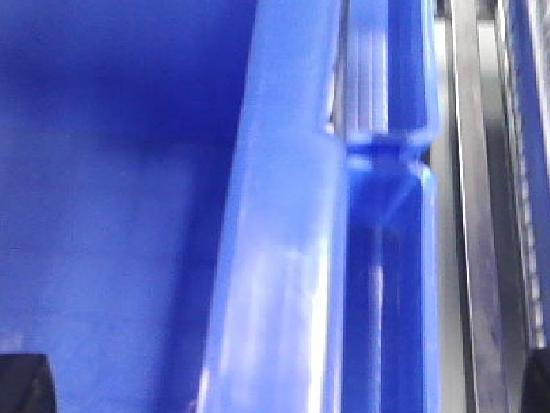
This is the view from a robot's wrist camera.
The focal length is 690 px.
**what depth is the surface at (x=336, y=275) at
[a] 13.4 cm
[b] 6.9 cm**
a

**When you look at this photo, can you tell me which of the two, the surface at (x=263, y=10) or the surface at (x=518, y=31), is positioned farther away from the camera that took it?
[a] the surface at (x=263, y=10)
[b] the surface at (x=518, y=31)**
b

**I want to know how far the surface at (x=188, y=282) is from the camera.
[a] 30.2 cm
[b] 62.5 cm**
a

